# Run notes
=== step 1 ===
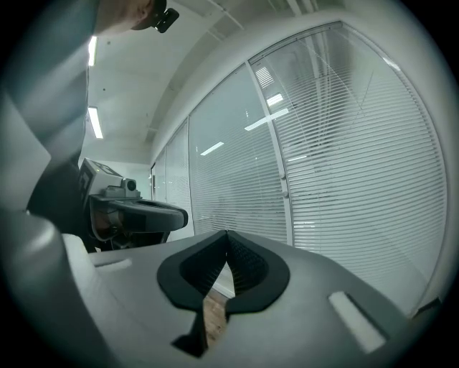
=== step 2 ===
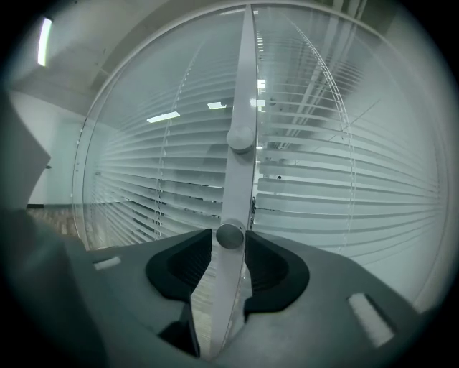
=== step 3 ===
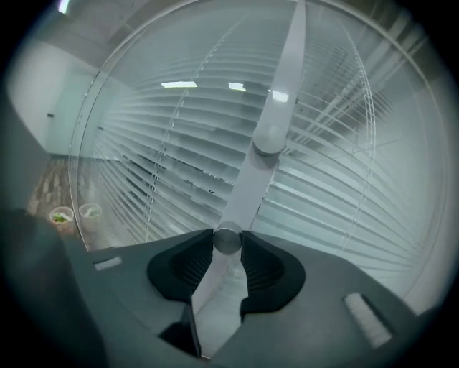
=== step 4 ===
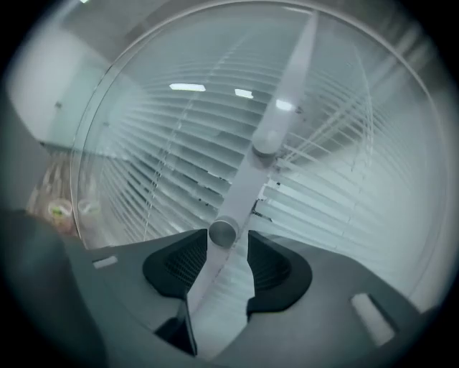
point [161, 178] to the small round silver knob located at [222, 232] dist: 6.2 inches
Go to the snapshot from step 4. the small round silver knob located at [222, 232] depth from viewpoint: 4.3 inches
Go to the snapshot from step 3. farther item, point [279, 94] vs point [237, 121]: Point [237, 121]
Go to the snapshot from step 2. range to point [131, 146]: 8.6 inches
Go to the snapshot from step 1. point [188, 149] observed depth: 48.9 inches
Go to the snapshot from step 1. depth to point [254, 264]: 2.5 inches
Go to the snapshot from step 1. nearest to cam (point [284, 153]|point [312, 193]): Point [312, 193]
